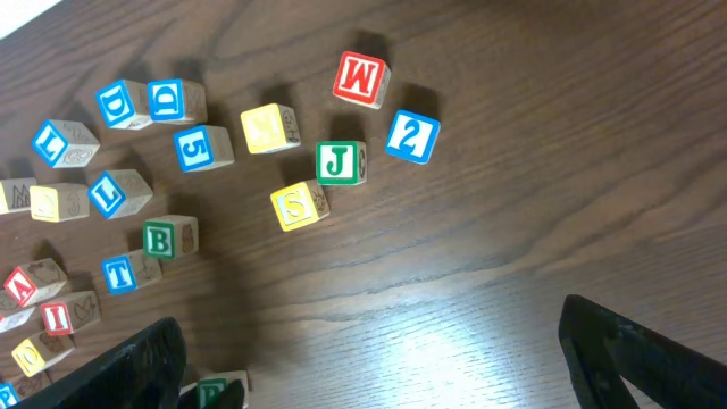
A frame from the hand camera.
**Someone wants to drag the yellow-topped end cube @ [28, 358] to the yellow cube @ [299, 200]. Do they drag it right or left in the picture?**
right

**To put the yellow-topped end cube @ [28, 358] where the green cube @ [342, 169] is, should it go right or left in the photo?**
right

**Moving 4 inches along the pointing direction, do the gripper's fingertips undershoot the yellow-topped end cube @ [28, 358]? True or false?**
true

